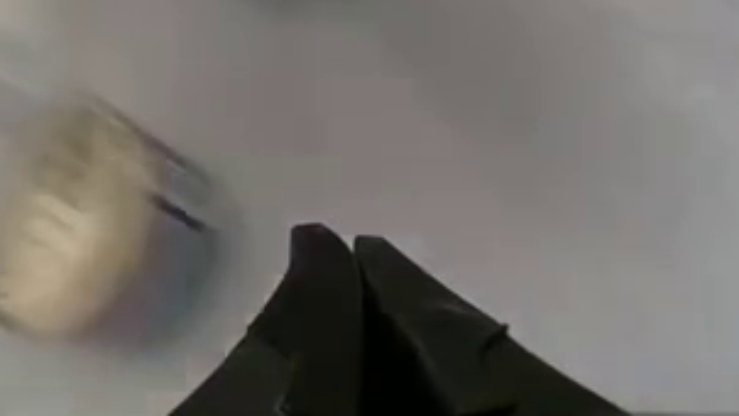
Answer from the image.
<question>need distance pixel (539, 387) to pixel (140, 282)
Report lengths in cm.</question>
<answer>21.5</answer>
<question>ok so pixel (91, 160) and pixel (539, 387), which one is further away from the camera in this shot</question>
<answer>pixel (91, 160)</answer>
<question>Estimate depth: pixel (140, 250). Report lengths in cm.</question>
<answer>25.7</answer>
